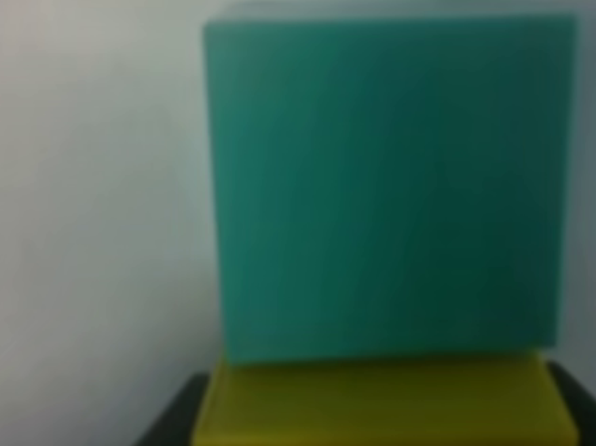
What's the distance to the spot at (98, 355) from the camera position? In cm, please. The camera is 13.5 centimeters from the spot at (98, 355).
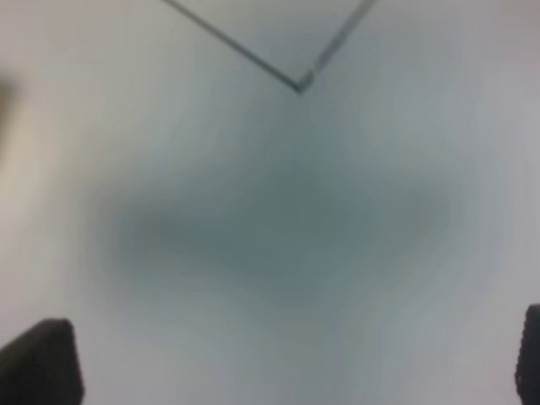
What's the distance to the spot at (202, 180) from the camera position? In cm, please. The camera is 22.6 centimeters from the spot at (202, 180).
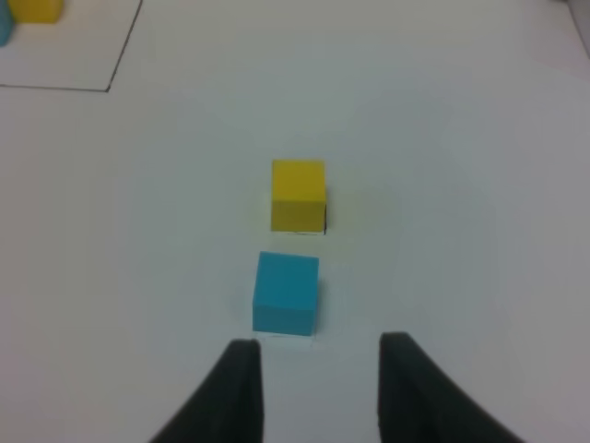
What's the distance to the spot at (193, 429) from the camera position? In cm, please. The camera is 8.3 centimeters from the spot at (193, 429).
